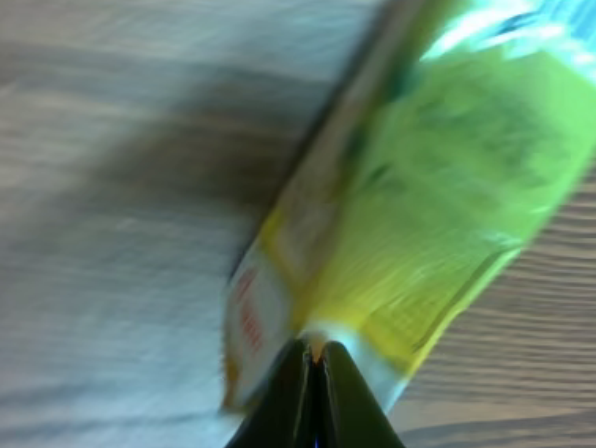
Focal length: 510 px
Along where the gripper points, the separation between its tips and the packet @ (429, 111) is 29 millimeters.
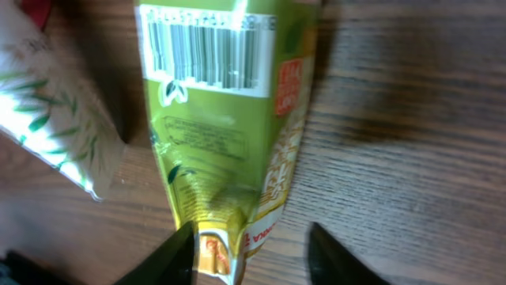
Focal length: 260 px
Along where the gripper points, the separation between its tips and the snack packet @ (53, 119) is 29 millimeters.
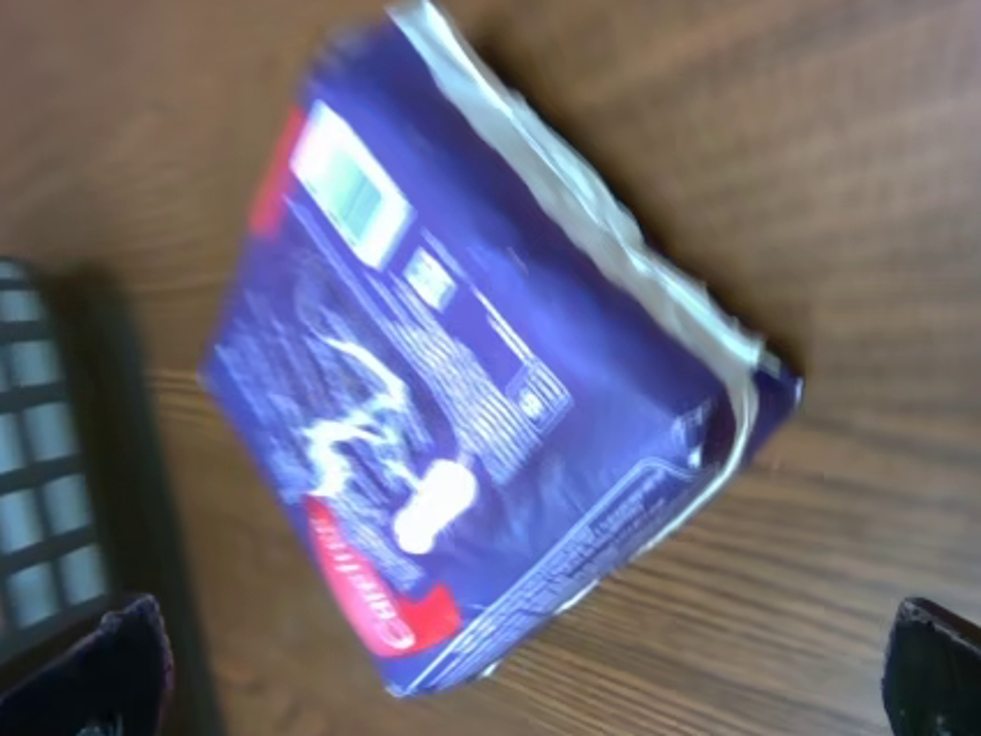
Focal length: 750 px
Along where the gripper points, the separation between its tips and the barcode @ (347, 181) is 97 millimeters.
